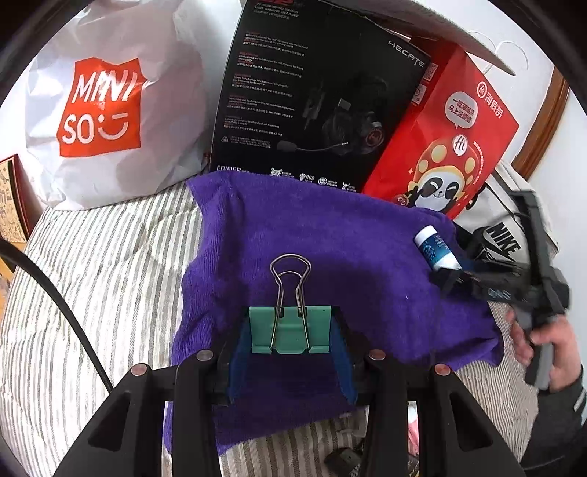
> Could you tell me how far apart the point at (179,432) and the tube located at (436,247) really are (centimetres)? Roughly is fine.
31 cm
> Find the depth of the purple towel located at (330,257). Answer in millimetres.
221 mm
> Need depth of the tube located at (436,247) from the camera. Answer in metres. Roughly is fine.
0.25 m
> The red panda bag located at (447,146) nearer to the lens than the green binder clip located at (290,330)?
no
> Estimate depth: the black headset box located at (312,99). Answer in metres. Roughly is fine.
0.19 m
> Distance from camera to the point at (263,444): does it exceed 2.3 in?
yes
